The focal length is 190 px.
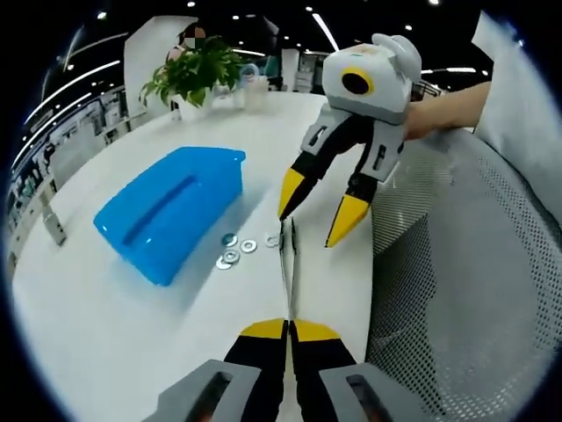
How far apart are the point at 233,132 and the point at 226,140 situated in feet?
0.204

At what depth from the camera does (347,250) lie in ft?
0.589

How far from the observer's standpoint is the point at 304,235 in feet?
0.624

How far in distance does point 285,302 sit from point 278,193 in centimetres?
14.2

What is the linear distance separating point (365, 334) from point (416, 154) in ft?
0.930

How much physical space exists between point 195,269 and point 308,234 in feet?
0.388

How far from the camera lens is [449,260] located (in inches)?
5.57

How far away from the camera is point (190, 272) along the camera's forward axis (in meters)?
0.151

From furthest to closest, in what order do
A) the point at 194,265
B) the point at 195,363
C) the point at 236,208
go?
the point at 236,208, the point at 194,265, the point at 195,363

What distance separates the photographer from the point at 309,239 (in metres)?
0.186

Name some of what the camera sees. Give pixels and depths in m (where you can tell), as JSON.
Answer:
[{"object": "white table", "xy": [132, 325]}, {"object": "blue rectangular plastic container", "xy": [198, 229], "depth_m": 0.164}, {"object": "thin steel tweezers", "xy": [292, 265], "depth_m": 0.164}]

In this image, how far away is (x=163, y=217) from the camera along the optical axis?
0.192 meters

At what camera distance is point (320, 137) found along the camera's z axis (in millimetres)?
162

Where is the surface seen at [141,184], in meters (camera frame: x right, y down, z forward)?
(-0.186, -0.056, 0.171)

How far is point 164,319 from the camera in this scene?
116mm

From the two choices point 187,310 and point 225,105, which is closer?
point 187,310

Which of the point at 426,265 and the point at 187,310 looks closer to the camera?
the point at 187,310

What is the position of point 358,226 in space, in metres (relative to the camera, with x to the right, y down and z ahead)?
(0.078, -0.003, 0.204)
